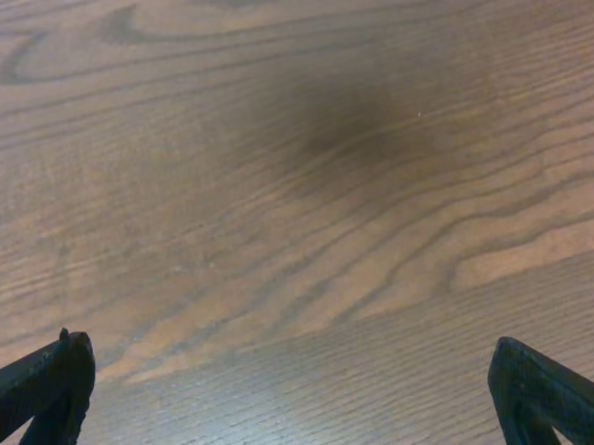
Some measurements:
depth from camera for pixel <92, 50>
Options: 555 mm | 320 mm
320 mm
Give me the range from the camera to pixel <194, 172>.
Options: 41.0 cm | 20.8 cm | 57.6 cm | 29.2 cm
29.2 cm
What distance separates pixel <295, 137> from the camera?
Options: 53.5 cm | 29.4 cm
29.4 cm
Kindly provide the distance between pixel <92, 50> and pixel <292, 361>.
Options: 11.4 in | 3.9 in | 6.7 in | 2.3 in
11.4 in
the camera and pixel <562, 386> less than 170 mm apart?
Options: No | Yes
Yes
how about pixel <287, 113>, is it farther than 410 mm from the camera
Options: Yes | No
No
